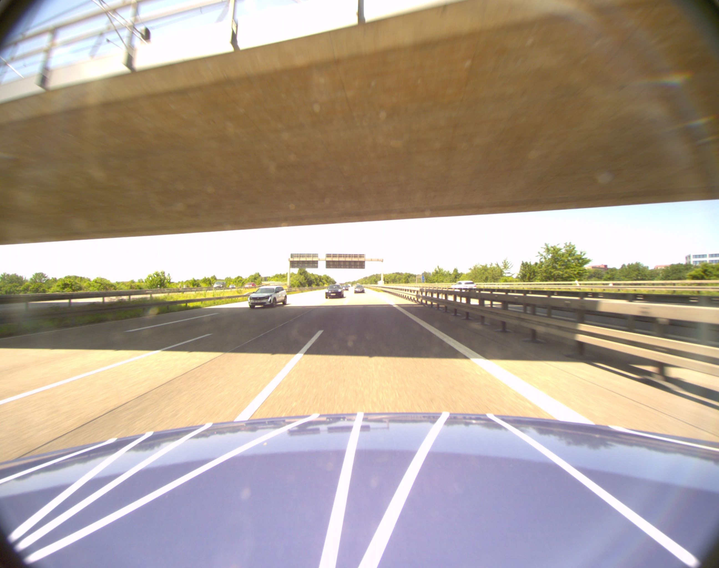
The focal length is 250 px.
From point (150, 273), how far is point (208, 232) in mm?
38497

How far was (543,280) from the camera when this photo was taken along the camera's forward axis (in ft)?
123

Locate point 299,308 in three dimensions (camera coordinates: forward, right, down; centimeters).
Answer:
(1815, -441, 158)

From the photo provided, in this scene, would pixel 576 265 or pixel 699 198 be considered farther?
pixel 576 265

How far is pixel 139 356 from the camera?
6511 mm

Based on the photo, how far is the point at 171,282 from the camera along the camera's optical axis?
5241 cm

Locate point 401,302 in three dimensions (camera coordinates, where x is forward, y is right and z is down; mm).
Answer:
(20672, 3291, 1253)

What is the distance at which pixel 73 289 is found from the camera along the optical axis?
3046cm

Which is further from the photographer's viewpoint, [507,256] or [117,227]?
[507,256]

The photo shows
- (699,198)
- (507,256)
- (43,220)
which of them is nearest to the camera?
(699,198)

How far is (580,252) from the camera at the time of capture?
33.3 m

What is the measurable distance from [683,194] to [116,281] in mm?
56214

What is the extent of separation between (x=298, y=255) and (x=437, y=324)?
53.3 meters

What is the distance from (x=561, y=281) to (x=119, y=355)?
42.4m

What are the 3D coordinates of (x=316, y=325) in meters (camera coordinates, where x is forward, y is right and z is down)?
(10.59, -1.89, 1.62)

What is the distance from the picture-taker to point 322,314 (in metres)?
14.1

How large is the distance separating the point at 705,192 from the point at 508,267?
40753mm

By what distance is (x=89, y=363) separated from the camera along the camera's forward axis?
6021mm

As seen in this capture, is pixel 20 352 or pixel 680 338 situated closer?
pixel 680 338

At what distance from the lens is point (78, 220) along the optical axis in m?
14.1

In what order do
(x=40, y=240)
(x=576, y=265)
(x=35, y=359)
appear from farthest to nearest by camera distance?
(x=576, y=265) → (x=40, y=240) → (x=35, y=359)

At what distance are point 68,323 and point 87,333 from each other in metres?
4.95

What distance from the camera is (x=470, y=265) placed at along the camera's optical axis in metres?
58.5
